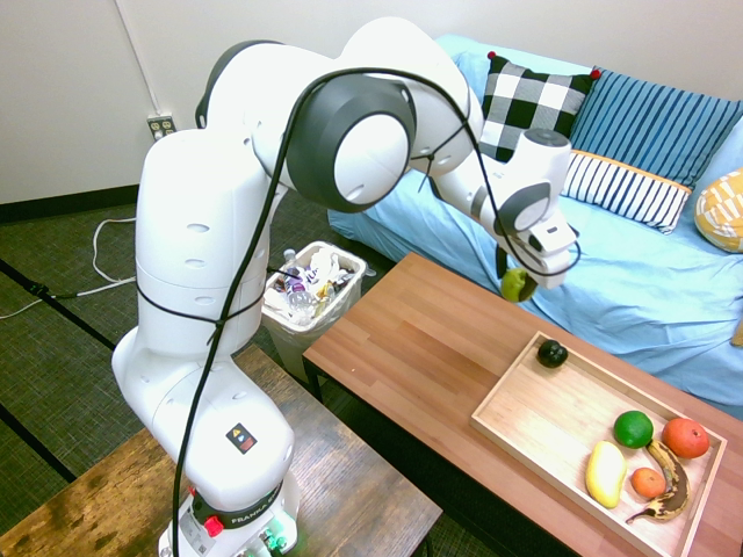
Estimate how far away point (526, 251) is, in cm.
82.1
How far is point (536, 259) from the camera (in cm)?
80.4
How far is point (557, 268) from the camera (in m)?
0.766
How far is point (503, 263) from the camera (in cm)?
92.5
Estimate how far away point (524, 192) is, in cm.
65.8
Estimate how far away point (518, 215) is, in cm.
66.5
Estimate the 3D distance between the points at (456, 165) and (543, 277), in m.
0.367
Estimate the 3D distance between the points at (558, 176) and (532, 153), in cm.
6.1
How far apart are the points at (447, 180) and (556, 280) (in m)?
0.257
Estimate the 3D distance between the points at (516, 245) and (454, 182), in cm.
20.7
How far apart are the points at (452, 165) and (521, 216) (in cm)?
20.6
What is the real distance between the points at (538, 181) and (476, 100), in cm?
23.1
